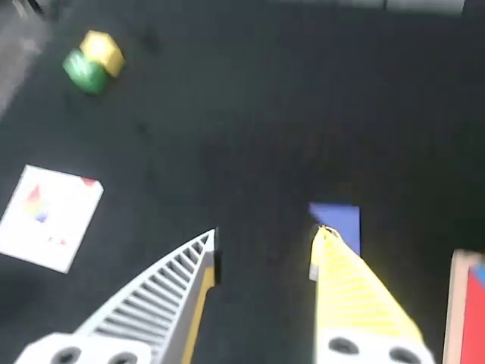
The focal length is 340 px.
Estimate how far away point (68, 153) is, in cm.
40.7
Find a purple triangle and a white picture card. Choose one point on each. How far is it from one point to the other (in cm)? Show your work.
Purple triangle: pixel (339, 220), depth ≈ 32.5 cm
White picture card: pixel (49, 216), depth ≈ 38.5 cm
Offset in the image plane ≈ 30.4 cm
Depth offset = 38.5 - 32.5 = 6.0 cm
Distance = √(offset in the image plane² + depth offset²) = √(30.4² + 6.0²) = 31.0 cm
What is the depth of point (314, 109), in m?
0.37
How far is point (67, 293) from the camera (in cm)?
35.8
